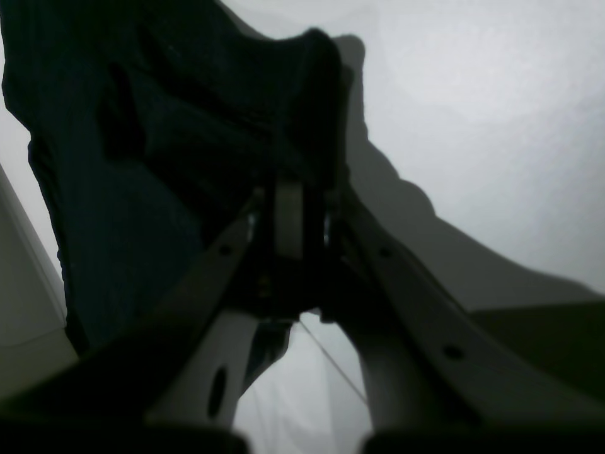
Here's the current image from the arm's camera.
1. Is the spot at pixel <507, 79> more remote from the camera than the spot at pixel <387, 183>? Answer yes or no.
no
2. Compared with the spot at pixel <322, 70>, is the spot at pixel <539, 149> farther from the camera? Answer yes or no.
no
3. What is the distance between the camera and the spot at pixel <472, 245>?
approximately 105 mm
